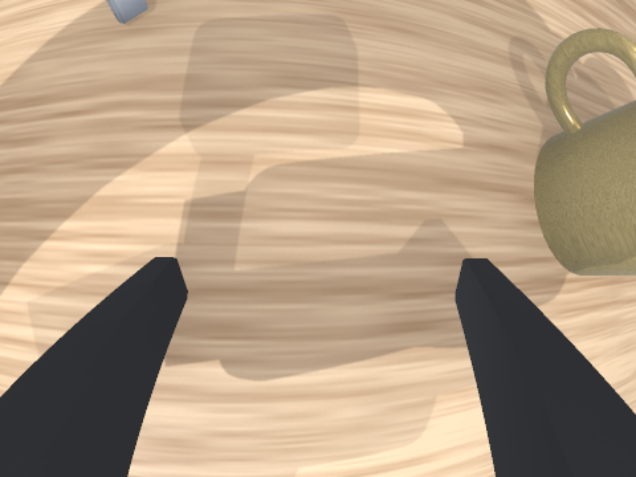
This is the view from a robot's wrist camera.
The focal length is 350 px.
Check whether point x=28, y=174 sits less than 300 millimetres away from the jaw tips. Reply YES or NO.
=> YES
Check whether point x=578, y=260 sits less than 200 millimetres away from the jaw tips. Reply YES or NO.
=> YES
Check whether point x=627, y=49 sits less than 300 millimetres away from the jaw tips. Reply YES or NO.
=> YES
